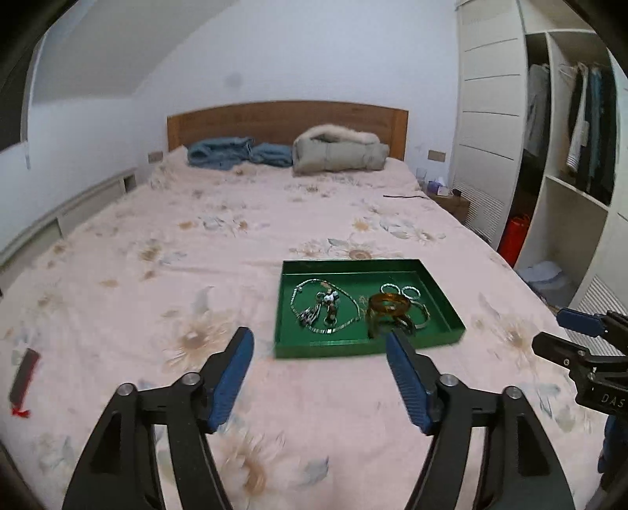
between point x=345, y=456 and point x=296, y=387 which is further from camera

point x=296, y=387

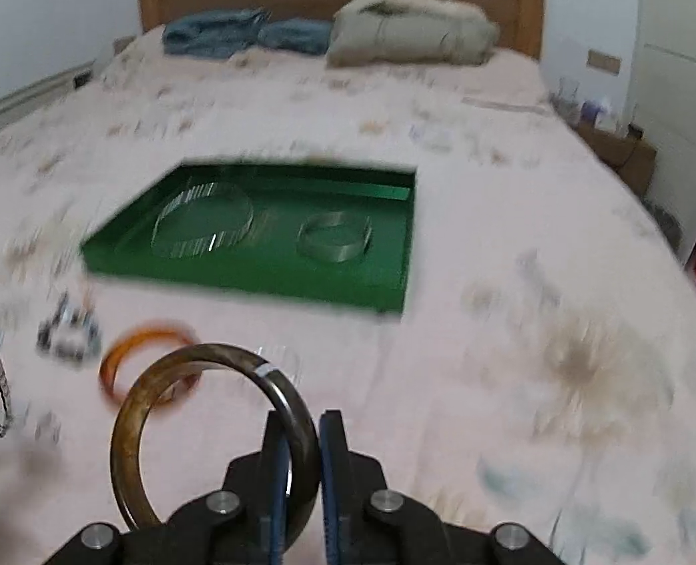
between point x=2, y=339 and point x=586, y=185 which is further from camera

point x=586, y=185

